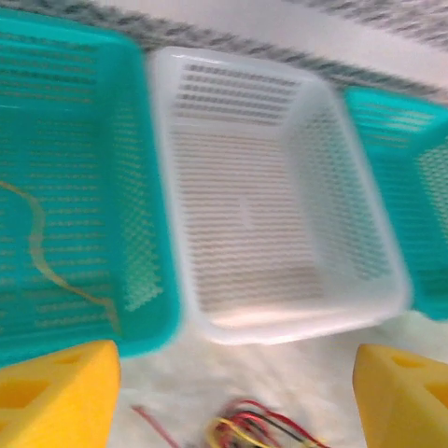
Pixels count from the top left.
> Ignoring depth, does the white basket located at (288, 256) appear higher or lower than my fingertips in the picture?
higher
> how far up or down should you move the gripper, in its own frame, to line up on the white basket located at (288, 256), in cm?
down 17.9
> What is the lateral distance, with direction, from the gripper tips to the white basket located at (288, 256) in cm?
right 7.0
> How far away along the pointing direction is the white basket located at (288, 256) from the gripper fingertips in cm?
35.7
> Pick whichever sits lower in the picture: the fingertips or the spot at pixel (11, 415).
the spot at pixel (11, 415)
